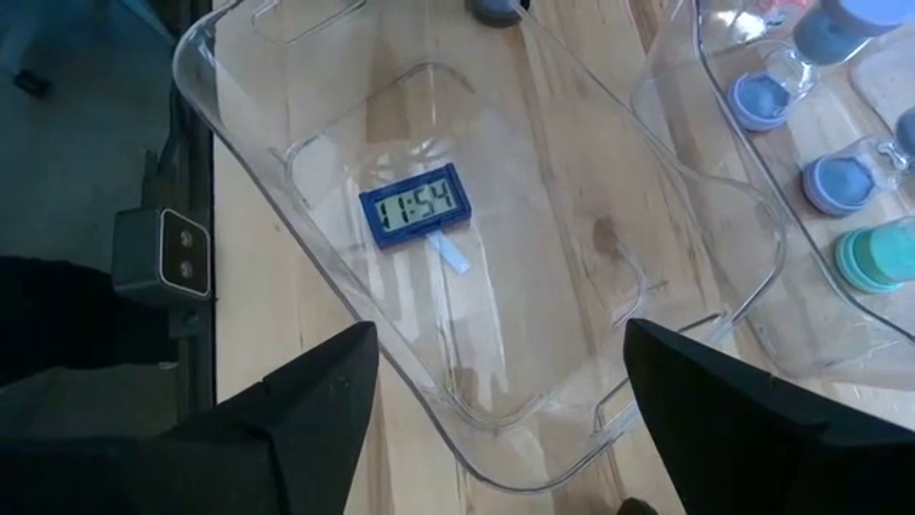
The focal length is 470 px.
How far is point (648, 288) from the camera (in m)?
0.29
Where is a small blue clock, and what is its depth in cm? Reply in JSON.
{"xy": [415, 208], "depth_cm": 28.6}
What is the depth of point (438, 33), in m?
0.34
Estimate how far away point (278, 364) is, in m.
0.27
